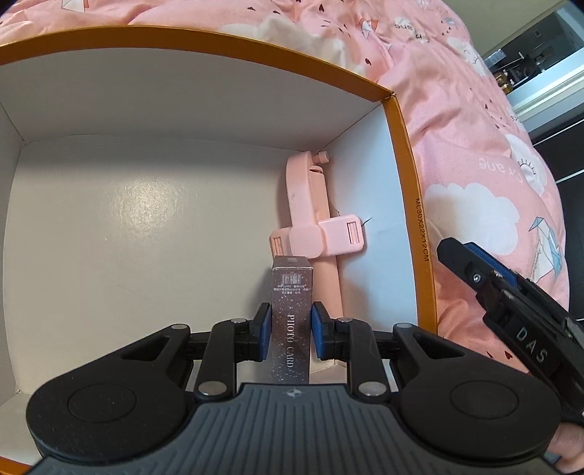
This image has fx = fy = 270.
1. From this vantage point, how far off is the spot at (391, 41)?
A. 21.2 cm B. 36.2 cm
B.
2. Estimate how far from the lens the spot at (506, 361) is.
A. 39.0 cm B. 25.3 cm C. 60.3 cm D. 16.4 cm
B.
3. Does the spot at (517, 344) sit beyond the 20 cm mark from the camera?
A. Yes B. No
B.
